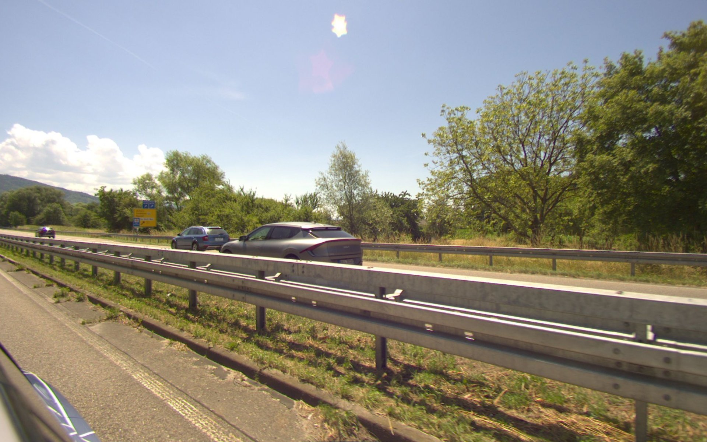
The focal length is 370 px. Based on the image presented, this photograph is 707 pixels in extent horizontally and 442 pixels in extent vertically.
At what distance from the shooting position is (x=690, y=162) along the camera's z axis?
12440 mm

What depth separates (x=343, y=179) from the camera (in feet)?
84.4

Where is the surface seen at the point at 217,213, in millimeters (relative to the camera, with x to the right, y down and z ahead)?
(-12040, -615, 33847)

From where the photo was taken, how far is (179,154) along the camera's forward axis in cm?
5055

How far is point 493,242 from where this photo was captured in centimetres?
1452

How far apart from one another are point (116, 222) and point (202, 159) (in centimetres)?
2617

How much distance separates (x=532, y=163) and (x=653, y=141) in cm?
693

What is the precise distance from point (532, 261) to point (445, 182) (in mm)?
7175

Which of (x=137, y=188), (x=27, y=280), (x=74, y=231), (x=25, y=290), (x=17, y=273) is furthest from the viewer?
(x=74, y=231)

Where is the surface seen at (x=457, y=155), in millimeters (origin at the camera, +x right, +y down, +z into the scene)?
(6428, -3653, 21672)

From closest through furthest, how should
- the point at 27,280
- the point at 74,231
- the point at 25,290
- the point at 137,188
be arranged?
the point at 25,290 < the point at 27,280 < the point at 137,188 < the point at 74,231

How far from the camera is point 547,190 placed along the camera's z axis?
21.9 m

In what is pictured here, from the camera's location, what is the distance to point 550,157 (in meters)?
23.2

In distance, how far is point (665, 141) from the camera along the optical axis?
12545 millimetres

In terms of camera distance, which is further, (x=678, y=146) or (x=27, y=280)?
(x=678, y=146)

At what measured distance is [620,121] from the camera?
46.7 ft

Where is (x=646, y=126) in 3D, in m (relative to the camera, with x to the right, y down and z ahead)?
(10.63, -3.24, 13.06)

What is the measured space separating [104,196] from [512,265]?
64779 mm

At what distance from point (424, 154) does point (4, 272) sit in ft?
65.1

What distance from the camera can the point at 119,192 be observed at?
65.2 m

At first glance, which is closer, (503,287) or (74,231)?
(503,287)

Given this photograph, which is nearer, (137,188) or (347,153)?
(347,153)

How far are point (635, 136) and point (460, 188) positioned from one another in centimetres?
1158
